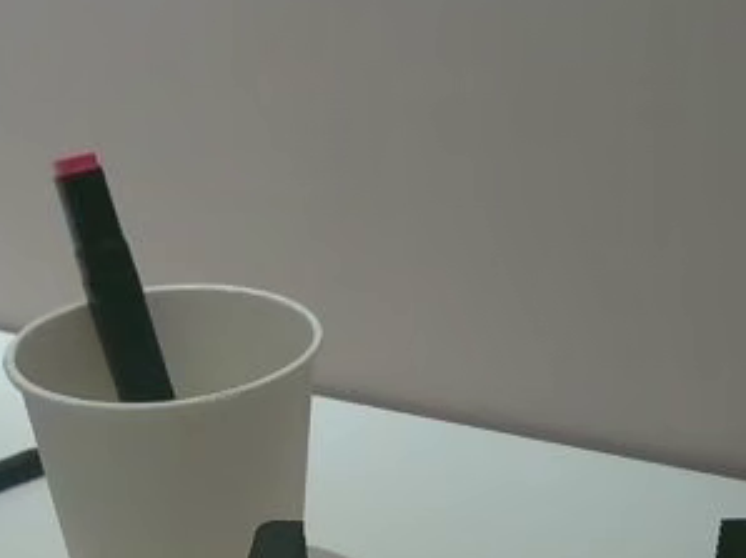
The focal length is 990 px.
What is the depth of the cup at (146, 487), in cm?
26.9
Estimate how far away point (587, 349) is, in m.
0.445
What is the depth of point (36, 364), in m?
0.285
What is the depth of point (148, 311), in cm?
31.1
